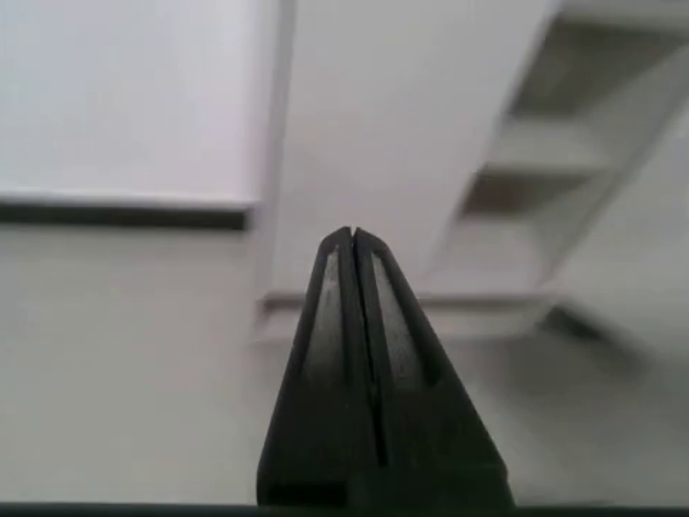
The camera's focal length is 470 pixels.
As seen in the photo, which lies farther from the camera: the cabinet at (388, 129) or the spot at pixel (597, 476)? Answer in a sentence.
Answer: Measured from the camera, the farther of the cabinet at (388, 129) and the spot at pixel (597, 476) is the spot at pixel (597, 476).
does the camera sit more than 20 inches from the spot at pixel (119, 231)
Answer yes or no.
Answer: yes
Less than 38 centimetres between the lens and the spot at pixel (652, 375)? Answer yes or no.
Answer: no
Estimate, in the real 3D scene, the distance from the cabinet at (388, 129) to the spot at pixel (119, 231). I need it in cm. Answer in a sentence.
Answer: The actual distance between the cabinet at (388, 129) and the spot at pixel (119, 231) is close to 54.5 centimetres.
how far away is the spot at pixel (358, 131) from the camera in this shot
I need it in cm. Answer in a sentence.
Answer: The distance between the lens and the spot at pixel (358, 131) is 48.6 centimetres.
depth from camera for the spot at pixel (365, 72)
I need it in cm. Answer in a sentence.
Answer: The camera is separated from the spot at pixel (365, 72) by 43.8 centimetres.
